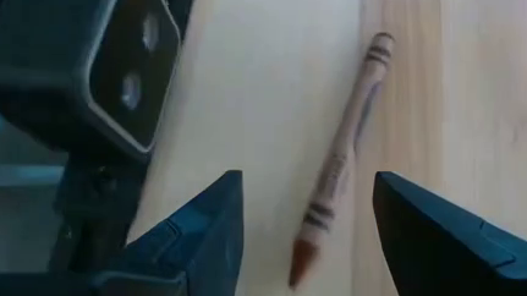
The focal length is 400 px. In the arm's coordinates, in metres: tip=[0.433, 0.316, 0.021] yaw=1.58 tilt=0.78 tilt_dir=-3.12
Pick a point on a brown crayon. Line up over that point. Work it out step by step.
Brown crayon: pixel (339, 163)
Going straight down, the gripper lands at: (316, 203)
Offset right in the picture ≈ 0.007 m
Offset up in the picture ≈ 0.013 m
Picture right, in the arm's axes = (cos(yaw), sin(yaw)) = (cos(1.58), sin(1.58)) = (-0.009, 1.000)
Picture up, in the arm's axes = (-sin(yaw), cos(yaw)) = (-1.000, -0.009)
Move = offset right × picture right + offset up × picture up = 0.007 × (-0.009, 1.000) + 0.013 × (-1.000, -0.009) = (-0.013, 0.007) m
New position = tip + move = (0.433, 0.316) + (-0.013, 0.007) = (0.420, 0.323) m
Distance to move = √((-0.013)² + 0.007²) = 0.015 m
Lined up to begin with (within 0.02 m)? 0.015 < 0.02, so yes
